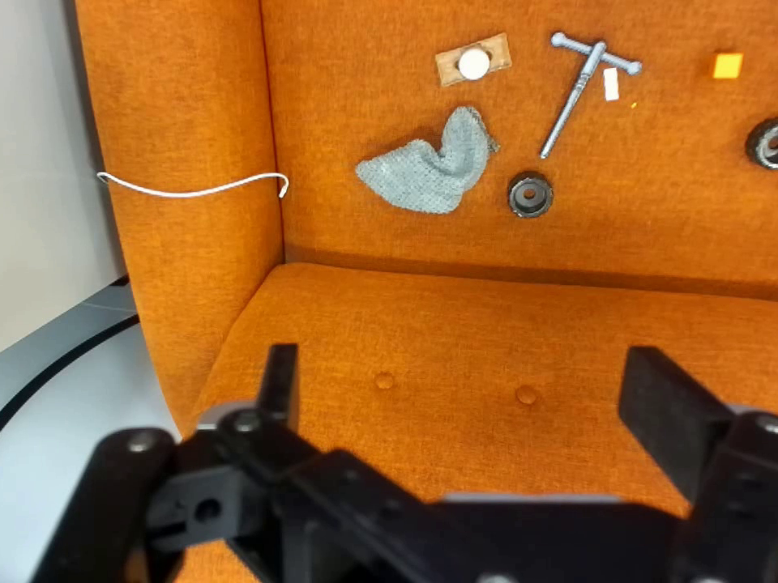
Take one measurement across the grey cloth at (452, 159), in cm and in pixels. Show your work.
Physical size ~ 17.1 cm
Edge pixels: (383, 199), (492, 138)
Apparent size = sqrt((492 - 383)**2 + (199 - 138)**2) = 125 px
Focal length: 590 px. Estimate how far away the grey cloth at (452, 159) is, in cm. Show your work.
Depth = focal length * physical size / apparent size = 590 * 17.1 / 125 = 80.7 cm
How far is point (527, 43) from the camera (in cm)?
77.1
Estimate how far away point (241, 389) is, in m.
0.773
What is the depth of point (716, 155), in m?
0.754
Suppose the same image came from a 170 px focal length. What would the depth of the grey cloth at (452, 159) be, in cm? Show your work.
Depth = focal length * physical size / apparent size = 170 * 17.1 / 125 = 23.3 cm
